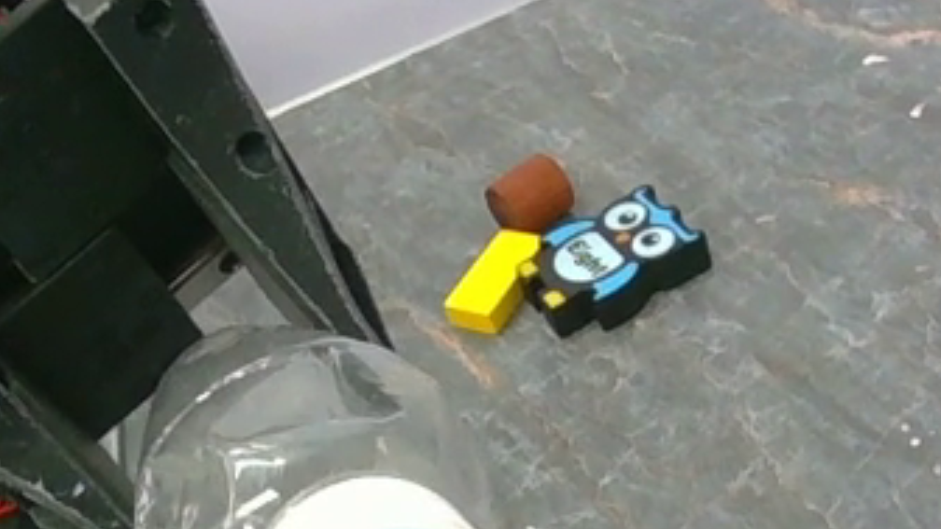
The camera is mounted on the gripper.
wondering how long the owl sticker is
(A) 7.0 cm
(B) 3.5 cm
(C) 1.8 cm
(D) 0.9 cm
A
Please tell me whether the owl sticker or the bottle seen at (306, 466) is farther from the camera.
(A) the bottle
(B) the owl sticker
B
